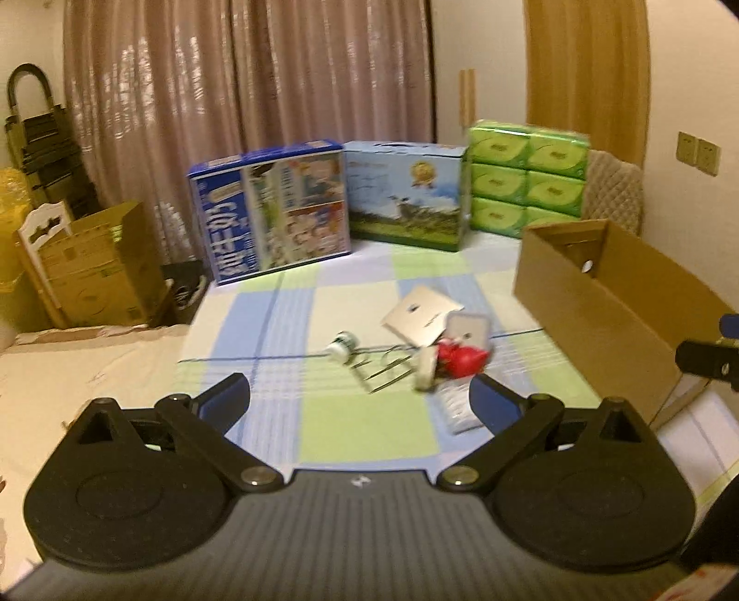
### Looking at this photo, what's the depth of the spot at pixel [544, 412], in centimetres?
8.0 cm

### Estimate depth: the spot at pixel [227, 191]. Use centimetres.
53.8 cm

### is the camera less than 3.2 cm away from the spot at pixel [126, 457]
no

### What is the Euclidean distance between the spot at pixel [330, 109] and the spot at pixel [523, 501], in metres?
1.588 m

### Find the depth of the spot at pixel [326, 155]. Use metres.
0.571 m

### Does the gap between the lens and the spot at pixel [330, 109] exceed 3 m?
no

